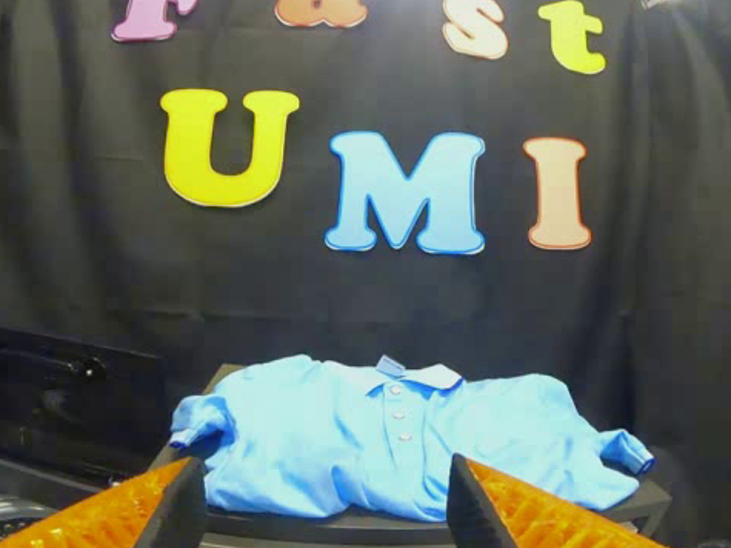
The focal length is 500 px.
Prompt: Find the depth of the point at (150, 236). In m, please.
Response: Roughly 1.068 m.

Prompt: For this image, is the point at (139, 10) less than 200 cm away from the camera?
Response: Yes.

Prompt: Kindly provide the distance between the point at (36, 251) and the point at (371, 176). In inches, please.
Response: 31.4 in or so.

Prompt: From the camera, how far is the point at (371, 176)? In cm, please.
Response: Roughly 111.5 cm.

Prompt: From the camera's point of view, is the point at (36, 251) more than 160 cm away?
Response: No.

